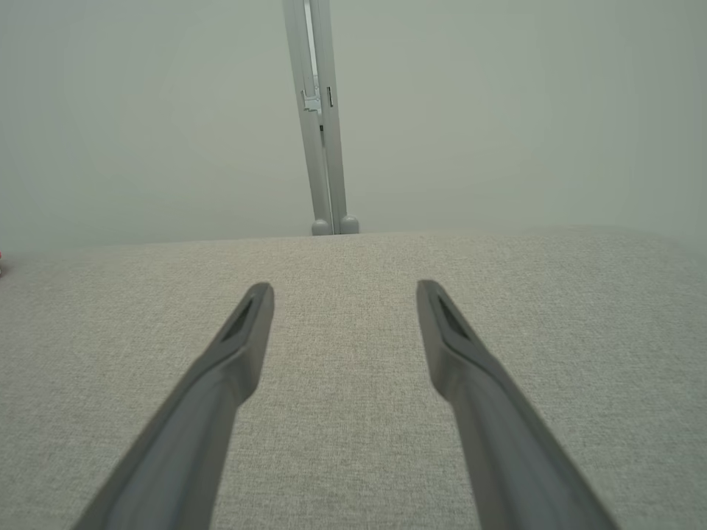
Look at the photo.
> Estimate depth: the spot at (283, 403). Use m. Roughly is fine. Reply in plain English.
The spot at (283, 403) has a depth from the camera of 0.23 m.
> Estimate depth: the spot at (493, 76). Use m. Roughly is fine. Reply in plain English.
The spot at (493, 76) has a depth from the camera of 0.62 m.
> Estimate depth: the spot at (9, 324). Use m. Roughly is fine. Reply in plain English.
The spot at (9, 324) has a depth from the camera of 0.31 m.
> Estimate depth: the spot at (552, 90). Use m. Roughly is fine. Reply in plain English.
The spot at (552, 90) has a depth from the camera of 0.63 m.
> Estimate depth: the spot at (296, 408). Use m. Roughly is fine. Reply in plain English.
The spot at (296, 408) has a depth from the camera of 0.22 m.
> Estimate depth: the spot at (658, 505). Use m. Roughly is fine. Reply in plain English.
The spot at (658, 505) has a depth from the camera of 0.18 m.
